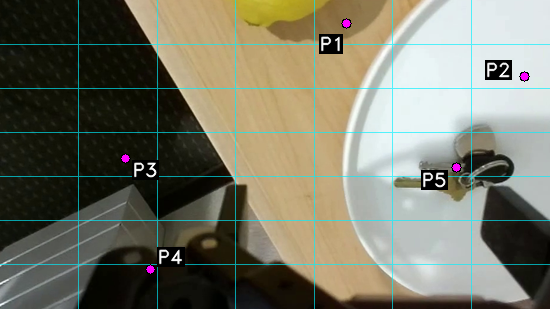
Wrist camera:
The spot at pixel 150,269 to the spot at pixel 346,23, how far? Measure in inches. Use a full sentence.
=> The spot at pixel 150,269 and the spot at pixel 346,23 sit about 7.5 inches from each other.
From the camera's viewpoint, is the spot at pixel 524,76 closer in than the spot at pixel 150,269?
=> No
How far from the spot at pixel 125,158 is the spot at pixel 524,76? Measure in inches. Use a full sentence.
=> The 3D distance between the spot at pixel 524,76 and the spot at pixel 125,158 comes to 37.4 inches.
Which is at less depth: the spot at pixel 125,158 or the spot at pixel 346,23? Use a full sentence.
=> Comparing how far the spot at pixel 125,158 and the spot at pixel 346,23 are from the camera, the nearer is the spot at pixel 346,23.
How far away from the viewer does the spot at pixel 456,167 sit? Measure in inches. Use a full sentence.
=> The camera sees the spot at pixel 456,167 at a depth of 11.1 inches.
